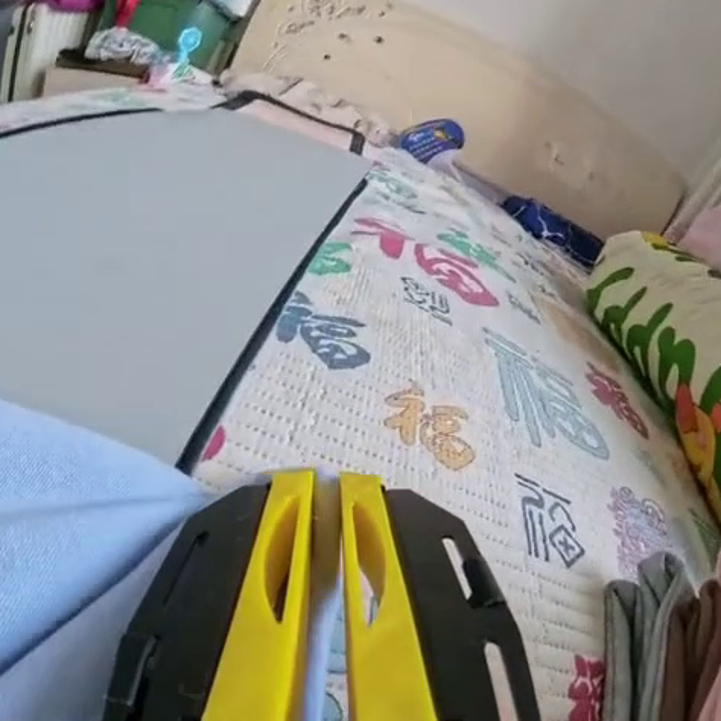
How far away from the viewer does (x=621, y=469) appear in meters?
0.463

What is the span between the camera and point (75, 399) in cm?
19.9

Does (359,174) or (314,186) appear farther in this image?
(359,174)

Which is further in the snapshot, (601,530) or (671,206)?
(671,206)

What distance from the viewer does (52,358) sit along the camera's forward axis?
21.4 centimetres

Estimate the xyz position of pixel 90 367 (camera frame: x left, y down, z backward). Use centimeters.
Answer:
(15.4, -0.4, -22.1)

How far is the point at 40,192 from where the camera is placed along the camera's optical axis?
0.375 meters

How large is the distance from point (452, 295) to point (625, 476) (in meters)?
0.325

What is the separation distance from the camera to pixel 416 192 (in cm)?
120.4

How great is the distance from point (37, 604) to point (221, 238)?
1.215 ft

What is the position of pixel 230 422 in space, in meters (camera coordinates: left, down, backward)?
(0.079, 0.035, -0.253)

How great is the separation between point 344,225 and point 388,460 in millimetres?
448

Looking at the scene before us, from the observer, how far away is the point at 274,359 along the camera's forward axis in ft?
1.056

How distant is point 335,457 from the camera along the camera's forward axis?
0.886ft

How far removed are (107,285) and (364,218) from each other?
506mm

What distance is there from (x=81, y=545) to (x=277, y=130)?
137.8cm

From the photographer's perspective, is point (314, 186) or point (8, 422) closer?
point (8, 422)

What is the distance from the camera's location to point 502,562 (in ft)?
0.857

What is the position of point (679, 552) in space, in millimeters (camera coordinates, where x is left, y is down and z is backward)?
(-377, 192, -389)

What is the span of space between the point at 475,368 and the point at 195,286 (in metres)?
0.289

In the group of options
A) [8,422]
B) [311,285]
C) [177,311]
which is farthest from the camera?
[311,285]

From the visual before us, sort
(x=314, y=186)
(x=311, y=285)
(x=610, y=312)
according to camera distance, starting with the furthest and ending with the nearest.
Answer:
(x=610, y=312), (x=314, y=186), (x=311, y=285)

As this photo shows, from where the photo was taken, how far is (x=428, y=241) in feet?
2.581
